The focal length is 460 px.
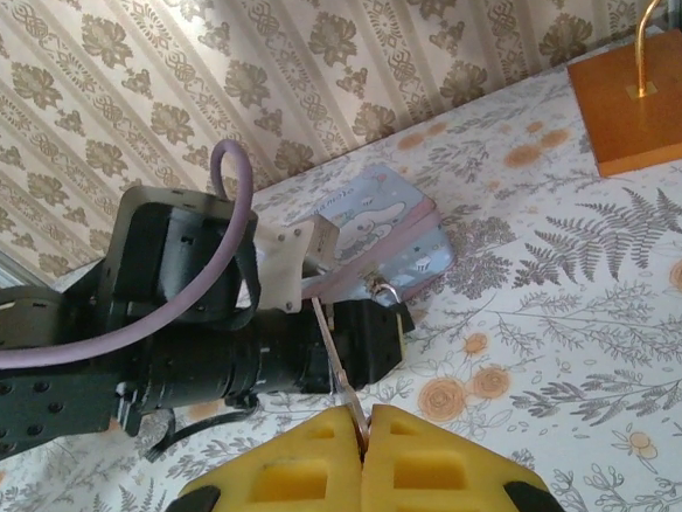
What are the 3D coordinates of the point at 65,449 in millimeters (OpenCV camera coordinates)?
(-327, 230, 545)

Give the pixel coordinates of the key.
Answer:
(338,366)

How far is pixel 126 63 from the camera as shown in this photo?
2.138ft

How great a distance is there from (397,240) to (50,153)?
2.148ft

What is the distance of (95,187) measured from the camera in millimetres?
800

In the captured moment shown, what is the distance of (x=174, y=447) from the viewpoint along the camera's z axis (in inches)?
18.28

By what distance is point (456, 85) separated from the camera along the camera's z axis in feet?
2.140

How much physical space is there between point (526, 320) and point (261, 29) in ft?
1.646

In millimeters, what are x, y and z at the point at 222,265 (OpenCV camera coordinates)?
(-58, 5, 224)

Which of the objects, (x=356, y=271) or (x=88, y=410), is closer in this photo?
(x=88, y=410)

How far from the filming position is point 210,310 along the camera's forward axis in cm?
24.2

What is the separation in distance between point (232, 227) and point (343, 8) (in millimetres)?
481

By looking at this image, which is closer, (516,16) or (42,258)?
(516,16)

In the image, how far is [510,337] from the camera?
371mm

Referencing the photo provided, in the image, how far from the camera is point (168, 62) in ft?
2.125

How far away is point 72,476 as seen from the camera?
506 mm

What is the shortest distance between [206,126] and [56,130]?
0.240 m

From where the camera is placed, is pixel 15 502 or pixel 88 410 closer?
pixel 88 410
